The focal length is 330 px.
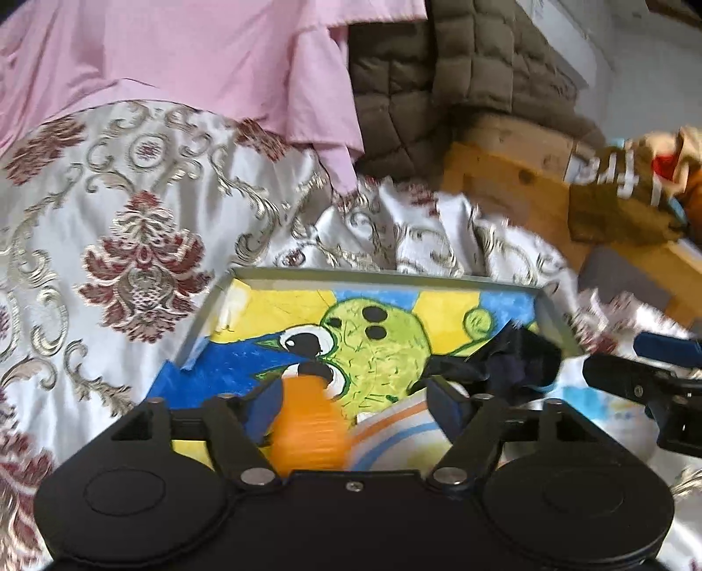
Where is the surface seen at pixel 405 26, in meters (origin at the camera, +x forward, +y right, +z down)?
(0.434, 0.091, -0.503)

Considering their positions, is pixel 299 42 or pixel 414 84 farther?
pixel 414 84

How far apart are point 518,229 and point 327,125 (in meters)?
0.344

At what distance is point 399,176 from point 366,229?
182 mm

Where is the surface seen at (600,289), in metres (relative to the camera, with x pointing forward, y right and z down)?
(0.357, 0.336, -0.019)

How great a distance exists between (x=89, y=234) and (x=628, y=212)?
63.2 cm

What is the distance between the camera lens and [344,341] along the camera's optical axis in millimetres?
297

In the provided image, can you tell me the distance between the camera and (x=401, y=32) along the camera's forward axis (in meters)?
0.444

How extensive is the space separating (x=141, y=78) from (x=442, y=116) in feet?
2.061

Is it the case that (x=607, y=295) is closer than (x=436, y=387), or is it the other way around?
(x=436, y=387)

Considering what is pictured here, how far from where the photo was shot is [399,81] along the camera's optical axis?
0.507m

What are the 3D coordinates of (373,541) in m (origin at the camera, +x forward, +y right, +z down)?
(0.044, 0.003, 0.039)

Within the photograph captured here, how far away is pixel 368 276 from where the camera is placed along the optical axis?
335 mm

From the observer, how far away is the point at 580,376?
20.5cm

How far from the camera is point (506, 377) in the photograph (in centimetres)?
20.9

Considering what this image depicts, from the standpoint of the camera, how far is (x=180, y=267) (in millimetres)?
337

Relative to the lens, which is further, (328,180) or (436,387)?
(328,180)

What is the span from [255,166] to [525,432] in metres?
0.425

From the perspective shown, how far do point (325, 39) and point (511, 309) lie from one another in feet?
1.722

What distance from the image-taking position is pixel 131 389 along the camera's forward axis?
23.1cm

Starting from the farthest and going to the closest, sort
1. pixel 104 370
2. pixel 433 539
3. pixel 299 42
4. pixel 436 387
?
pixel 299 42
pixel 104 370
pixel 436 387
pixel 433 539

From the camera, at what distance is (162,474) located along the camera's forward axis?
0.174 ft

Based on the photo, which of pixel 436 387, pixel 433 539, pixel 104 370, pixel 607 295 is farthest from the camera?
pixel 607 295
